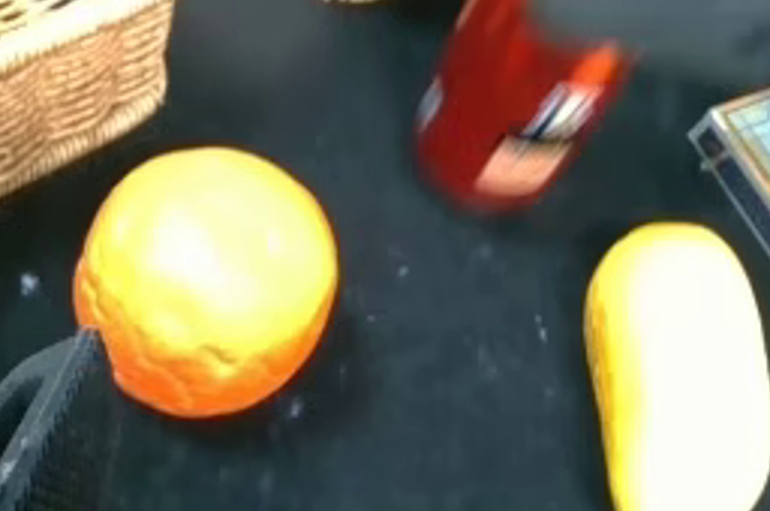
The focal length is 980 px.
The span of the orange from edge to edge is 6.6 cm.
